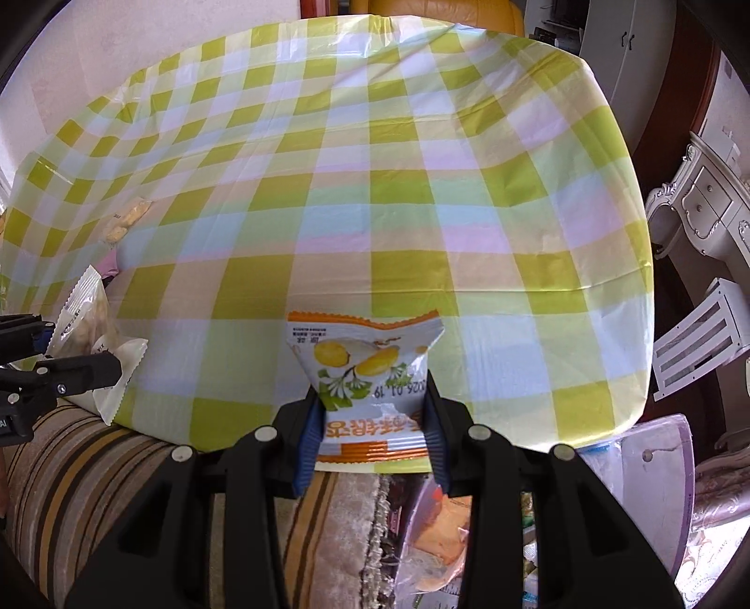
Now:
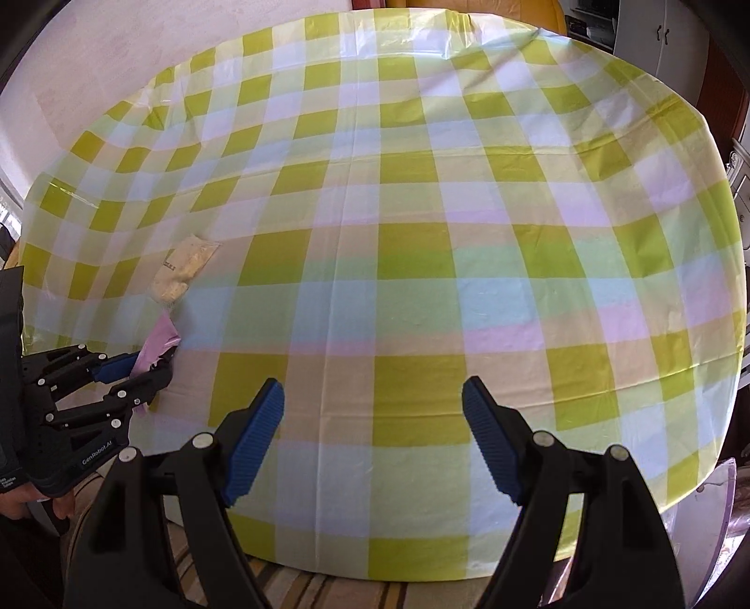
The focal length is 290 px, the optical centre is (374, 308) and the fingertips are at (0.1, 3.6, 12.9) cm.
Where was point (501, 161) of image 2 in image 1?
[381, 130]
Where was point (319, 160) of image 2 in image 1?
[239, 142]
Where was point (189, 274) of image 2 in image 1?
[129, 222]
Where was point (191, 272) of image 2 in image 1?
[131, 221]
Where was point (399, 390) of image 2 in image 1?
[240, 280]
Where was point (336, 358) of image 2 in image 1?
[204, 261]
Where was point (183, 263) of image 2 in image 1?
[126, 213]
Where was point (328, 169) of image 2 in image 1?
[243, 147]
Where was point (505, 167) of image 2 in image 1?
[382, 133]
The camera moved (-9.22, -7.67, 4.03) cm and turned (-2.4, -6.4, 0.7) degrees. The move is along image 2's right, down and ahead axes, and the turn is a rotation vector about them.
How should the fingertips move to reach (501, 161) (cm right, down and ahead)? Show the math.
In image 1: (381, 130)
Lens distortion: too large to triangulate
Estimated depth: about 24.9 cm
Right of the camera: about 13.1 cm
Down from the camera: about -15.1 cm
From the fingertips = (right, down, depth) - fingertips = (13.1, -15.1, 24.9) - (0.1, 3.6, 12.9) = (13.0, -18.7, 12.0) cm
Between the fingers? no
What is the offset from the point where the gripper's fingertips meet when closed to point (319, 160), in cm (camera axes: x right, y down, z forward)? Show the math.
In image 1: (239, 142)
Lens distortion: too large to triangulate
Estimated depth: about 28.8 cm
Right of the camera: about -6.0 cm
Down from the camera: about -16.4 cm
From the fingertips = (right, down, depth) - fingertips = (-6.0, -16.4, 28.8) - (0.1, 3.6, 12.9) = (-6.1, -20.0, 15.9) cm
Between the fingers? no
